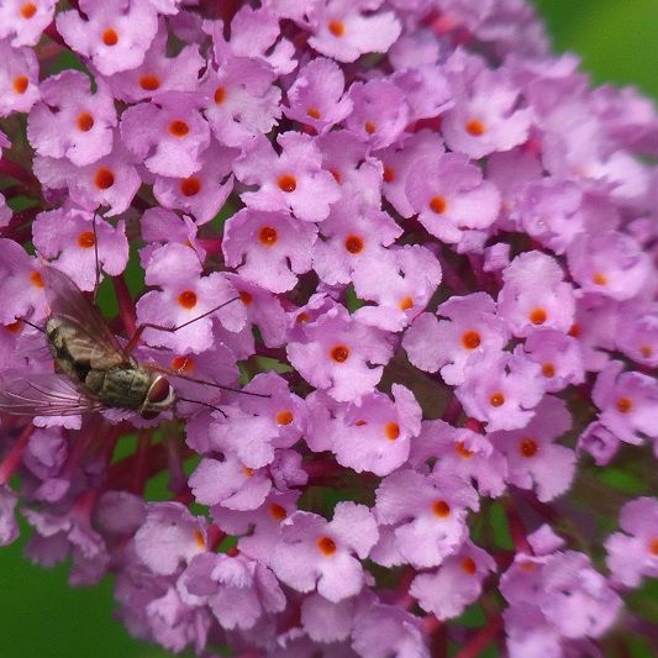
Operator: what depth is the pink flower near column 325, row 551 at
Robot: 4.7in.
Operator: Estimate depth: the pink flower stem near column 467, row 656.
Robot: 4.7in.
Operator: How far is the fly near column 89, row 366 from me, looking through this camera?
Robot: 4.7in.
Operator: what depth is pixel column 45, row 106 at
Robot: 4.6in.
